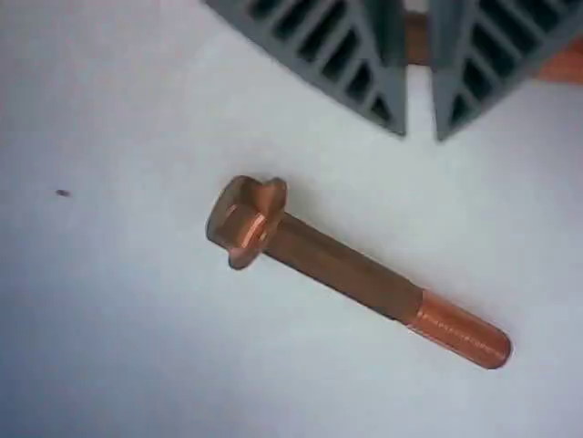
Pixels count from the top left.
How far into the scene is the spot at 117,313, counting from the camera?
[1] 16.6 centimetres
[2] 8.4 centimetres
[1] 16.6 centimetres
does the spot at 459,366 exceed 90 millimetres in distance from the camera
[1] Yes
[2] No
[1] Yes
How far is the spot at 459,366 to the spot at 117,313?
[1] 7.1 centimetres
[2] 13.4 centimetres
[2] 13.4 centimetres
